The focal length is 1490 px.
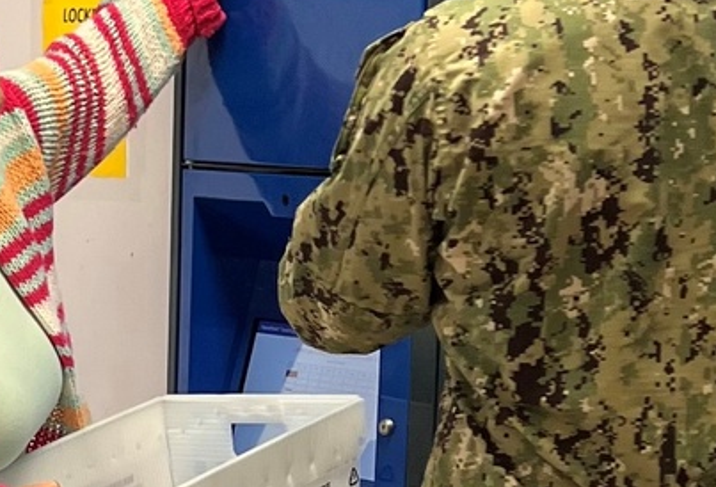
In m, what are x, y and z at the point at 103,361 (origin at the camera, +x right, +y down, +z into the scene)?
(-0.46, 0.21, 2.66)

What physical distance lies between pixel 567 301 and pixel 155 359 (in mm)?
1373

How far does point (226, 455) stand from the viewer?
2.00m

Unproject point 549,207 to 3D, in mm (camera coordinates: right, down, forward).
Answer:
(174, -33, 1358)

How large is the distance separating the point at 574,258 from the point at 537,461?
210 millimetres

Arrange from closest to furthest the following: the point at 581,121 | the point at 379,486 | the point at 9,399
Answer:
the point at 581,121, the point at 9,399, the point at 379,486

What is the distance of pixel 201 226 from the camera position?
2.41 m

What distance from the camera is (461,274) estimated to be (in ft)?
4.62

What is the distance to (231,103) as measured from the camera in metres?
2.31

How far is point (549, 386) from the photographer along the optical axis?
141 centimetres

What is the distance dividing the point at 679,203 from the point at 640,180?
0.04 metres

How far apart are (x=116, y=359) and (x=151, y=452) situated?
0.70m

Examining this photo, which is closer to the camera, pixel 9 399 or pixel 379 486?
pixel 9 399

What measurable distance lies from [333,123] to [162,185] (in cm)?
51

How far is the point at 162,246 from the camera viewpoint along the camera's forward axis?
2.59m

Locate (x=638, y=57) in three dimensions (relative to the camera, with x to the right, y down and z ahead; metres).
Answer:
(0.25, -0.17, 1.34)

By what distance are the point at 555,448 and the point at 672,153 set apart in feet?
0.99

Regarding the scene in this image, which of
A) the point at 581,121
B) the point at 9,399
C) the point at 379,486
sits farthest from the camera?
the point at 379,486

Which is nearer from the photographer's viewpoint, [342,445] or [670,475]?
[670,475]

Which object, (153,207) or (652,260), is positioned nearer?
(652,260)

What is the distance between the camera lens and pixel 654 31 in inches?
52.9

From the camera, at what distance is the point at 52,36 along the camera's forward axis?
2380mm

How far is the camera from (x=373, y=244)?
1.42 meters
